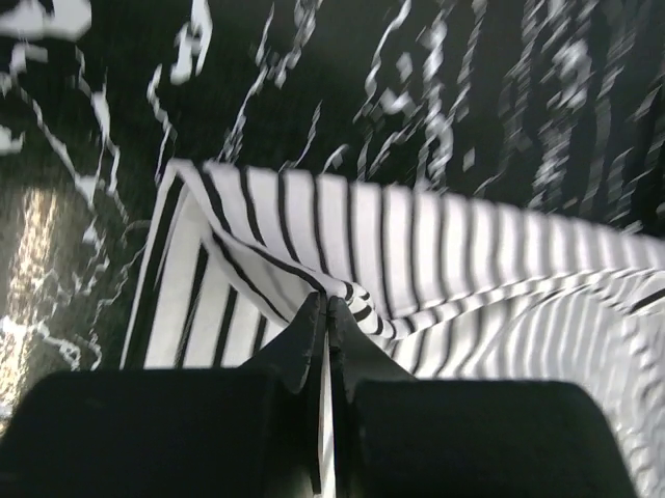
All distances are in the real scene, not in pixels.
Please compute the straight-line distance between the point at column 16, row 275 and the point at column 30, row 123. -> 6.1 cm
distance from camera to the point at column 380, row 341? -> 23.4 cm
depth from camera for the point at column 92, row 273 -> 17.4 cm
